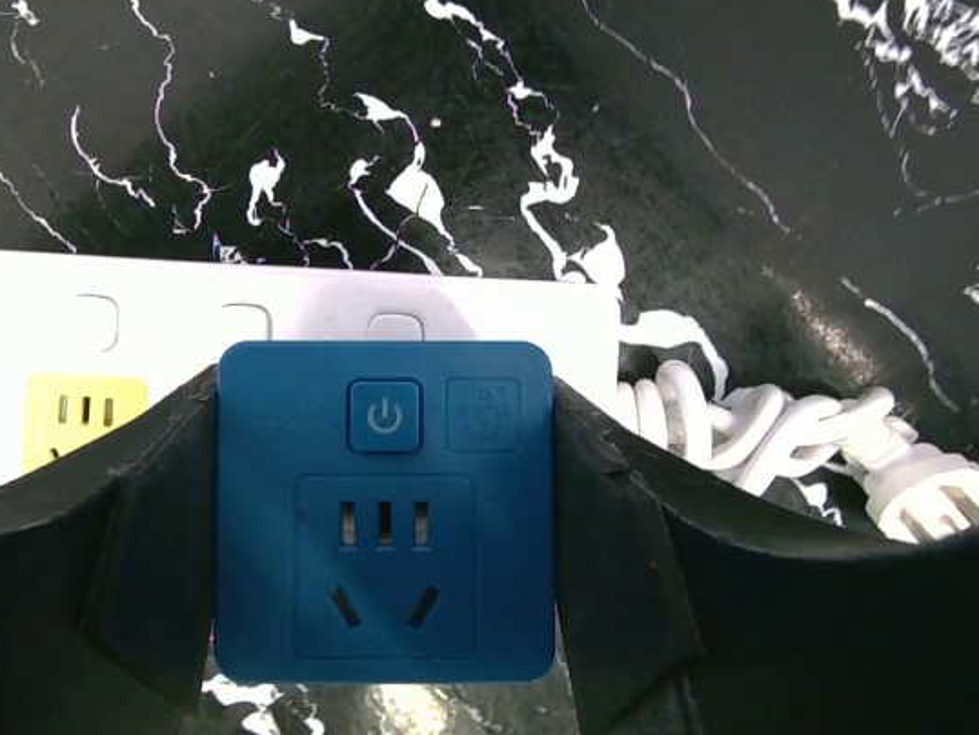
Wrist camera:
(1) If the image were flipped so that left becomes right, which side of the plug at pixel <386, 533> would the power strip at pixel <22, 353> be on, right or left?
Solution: right
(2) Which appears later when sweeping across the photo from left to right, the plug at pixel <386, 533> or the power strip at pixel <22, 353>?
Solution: the plug
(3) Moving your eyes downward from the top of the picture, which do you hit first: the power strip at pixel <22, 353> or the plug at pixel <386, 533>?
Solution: the power strip
